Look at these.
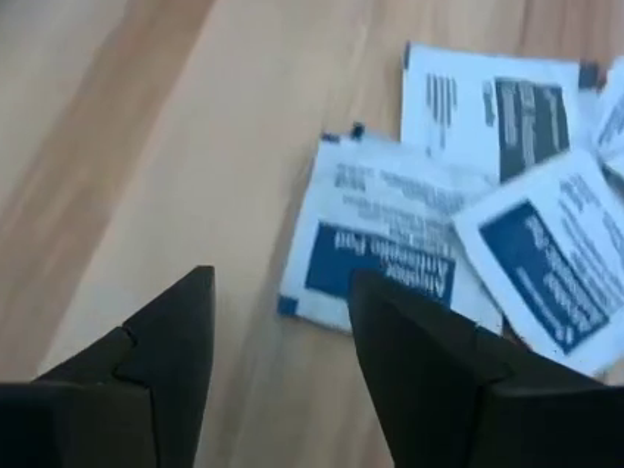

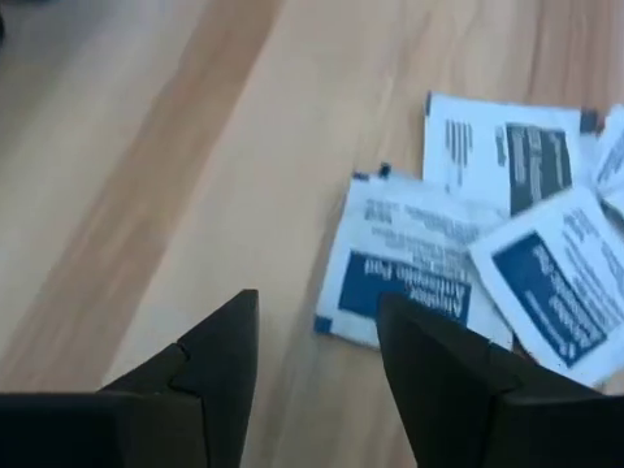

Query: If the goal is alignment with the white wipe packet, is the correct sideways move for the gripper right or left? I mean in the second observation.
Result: Right
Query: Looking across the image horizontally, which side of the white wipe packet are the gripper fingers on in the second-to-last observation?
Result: Left
